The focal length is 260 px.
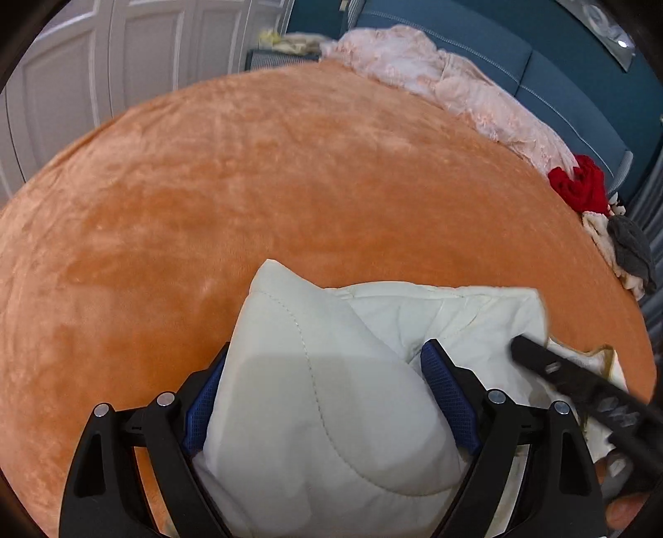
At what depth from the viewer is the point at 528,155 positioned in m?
0.674

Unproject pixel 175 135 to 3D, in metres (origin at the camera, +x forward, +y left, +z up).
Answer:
(0.192, 0.157, 0.144)

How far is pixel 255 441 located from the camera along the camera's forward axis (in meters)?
0.063

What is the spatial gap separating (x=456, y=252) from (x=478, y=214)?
0.101m

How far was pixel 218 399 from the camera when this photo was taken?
7.2 centimetres

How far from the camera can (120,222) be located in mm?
122

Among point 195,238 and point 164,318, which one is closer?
point 164,318

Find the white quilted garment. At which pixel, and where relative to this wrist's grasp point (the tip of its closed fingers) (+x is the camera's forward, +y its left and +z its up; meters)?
[323, 414], offset (-0.054, 0.003, -0.010)

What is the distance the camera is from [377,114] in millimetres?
378

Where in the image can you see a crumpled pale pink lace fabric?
[456, 83]

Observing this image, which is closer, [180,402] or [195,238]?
[180,402]

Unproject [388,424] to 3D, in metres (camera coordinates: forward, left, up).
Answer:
(0.075, -0.018, -0.049)

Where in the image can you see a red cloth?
(579, 186)

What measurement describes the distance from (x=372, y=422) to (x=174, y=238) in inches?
5.42

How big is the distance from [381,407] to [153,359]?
97mm

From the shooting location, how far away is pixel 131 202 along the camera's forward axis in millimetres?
133

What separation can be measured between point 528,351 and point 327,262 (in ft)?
0.448

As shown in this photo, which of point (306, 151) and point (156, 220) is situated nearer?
point (156, 220)

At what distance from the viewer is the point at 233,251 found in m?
0.136

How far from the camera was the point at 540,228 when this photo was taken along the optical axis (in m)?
0.313

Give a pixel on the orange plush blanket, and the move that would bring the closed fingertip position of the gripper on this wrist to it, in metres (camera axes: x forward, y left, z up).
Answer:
(290, 186), offset (0.053, 0.032, 0.105)
